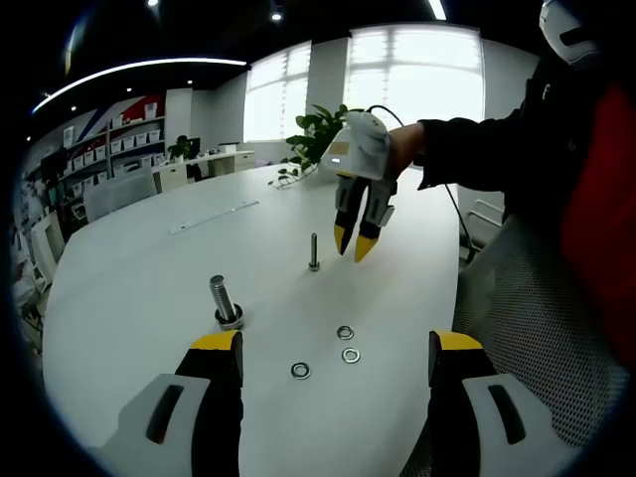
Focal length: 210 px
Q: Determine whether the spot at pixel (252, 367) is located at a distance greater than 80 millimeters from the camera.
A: yes
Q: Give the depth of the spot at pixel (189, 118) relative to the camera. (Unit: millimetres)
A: Roughly 3853 millimeters.
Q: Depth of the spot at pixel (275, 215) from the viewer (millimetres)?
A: Looks like 538 millimeters.
